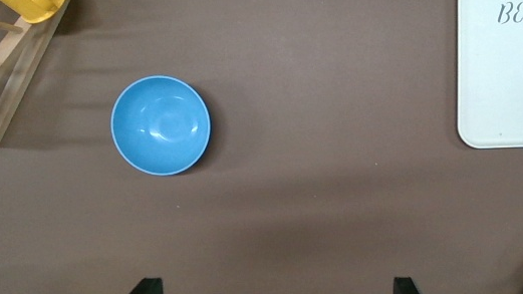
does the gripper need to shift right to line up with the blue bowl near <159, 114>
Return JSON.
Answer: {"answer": false}
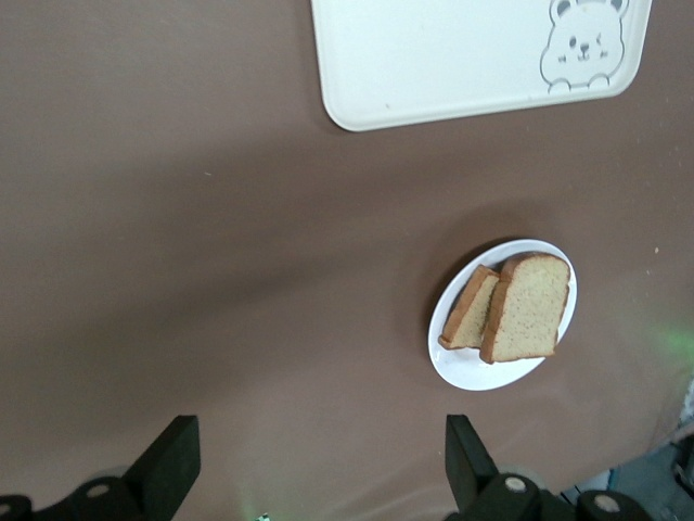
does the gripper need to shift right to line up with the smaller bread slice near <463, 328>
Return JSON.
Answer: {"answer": true}
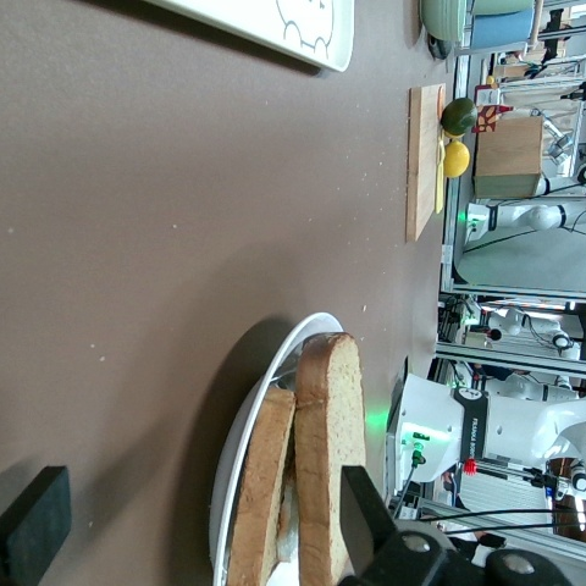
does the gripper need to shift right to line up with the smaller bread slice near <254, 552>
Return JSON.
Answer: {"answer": true}
